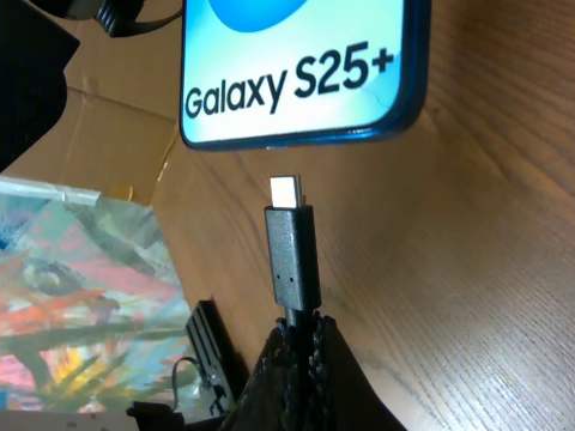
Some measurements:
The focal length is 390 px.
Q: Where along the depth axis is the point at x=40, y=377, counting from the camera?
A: 107.0 cm
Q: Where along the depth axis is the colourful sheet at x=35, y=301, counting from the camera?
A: 91.2 cm
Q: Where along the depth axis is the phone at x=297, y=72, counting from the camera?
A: 8.2 cm
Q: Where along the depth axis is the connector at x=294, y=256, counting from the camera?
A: 8.7 cm
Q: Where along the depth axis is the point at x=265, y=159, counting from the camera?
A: 55.0 cm
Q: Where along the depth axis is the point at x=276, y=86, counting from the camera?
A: 8.7 cm
